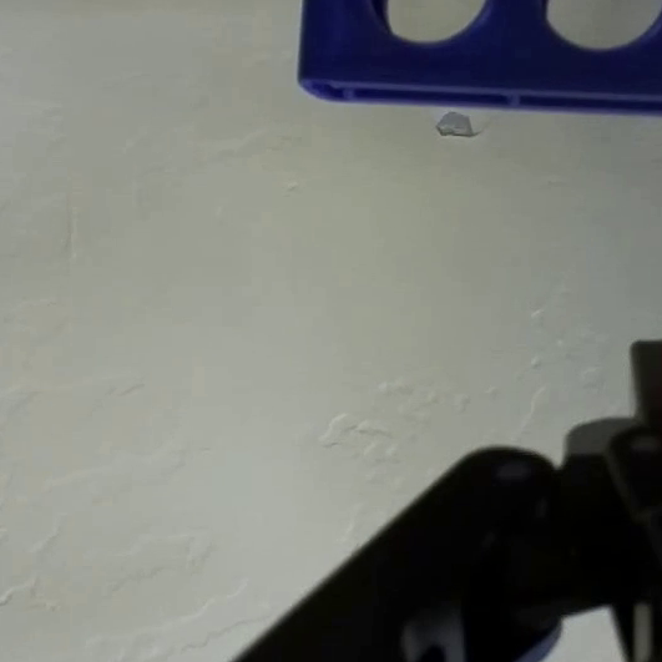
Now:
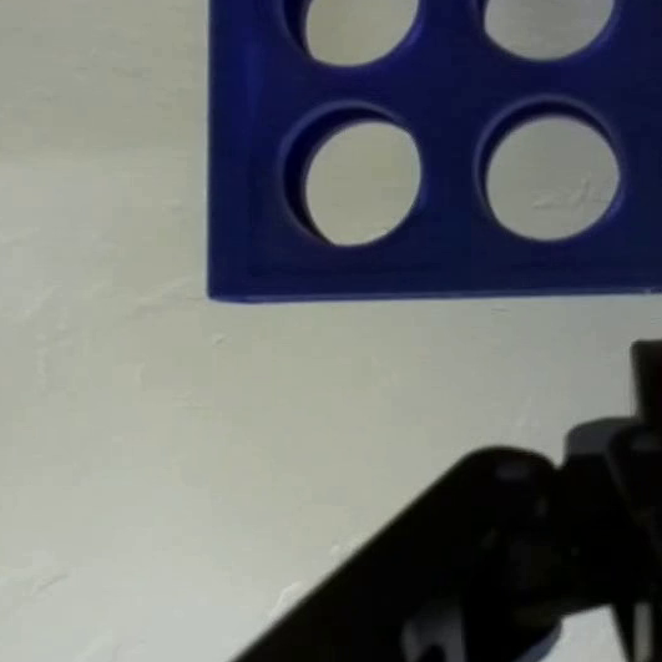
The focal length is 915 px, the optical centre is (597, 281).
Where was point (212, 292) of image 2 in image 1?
[302, 75]
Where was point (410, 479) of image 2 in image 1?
[456, 330]
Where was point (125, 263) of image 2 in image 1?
[214, 110]
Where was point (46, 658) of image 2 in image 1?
[122, 457]
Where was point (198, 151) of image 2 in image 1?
[286, 12]
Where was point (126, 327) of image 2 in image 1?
[211, 168]
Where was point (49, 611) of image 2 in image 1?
[127, 415]
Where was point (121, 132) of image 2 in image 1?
out of view
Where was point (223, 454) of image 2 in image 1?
[289, 291]
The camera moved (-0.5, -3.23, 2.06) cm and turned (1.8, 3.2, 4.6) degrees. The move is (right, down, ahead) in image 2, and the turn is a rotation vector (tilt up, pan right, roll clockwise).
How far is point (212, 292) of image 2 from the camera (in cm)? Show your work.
Match in image 1: (302, 75)
Lens distortion: small
Corrected for the turn = (302, 75) rotated by (-1.8, -3.2, -4.6) degrees = (232, 128)
Parallax in y = 128 - 292 = -164 px
Pixels from centre = 128 - 281 = -153 px
Depth = (focal length * move down - pixels from centre * move ahead) / parallax = (915 * (-3.23) - (-153) * 2.06) / (-164) = (-2955.45 - (-315.18)) / (-164) = -2640.27 / (-164) = 16.1 cm
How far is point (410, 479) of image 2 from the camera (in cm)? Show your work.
Match in image 1: (456, 330)
Lens distortion: small
Corrected for the turn = (456, 330) rotated by (-1.8, -3.2, -4.6) degrees = (408, 373)
Parallax in y = 373 - 479 = -106 px
Pixels from centre = 373 - 281 = 92 px
Depth = (focal length * move down - pixels from centre * move ahead) / parallax = (915 * (-3.23) - 92 * 2.06) / (-106) = (-2955.45 - 189.52) / (-106) = -3144.97 / (-106) = 29.7 cm
